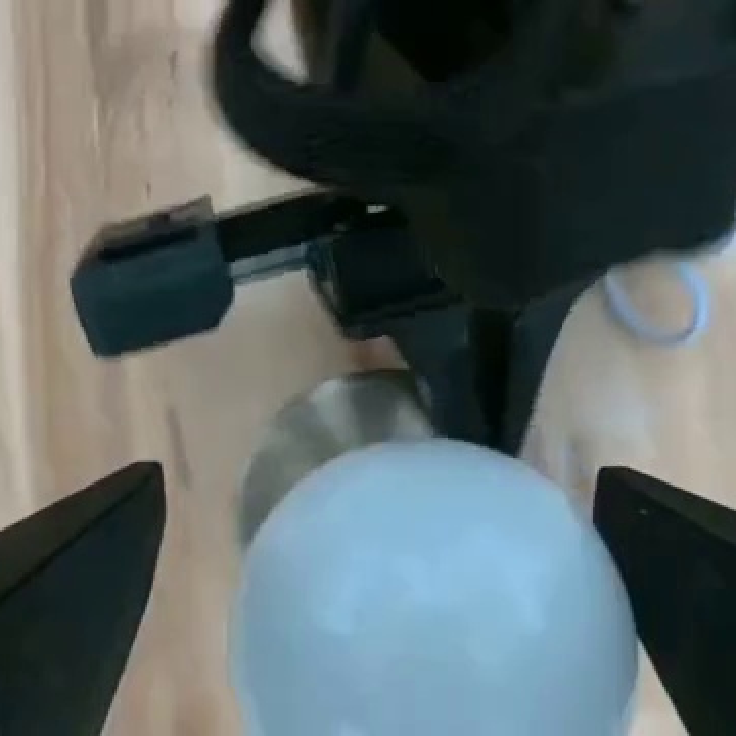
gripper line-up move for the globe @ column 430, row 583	right: 0.4 cm, down: 0.2 cm
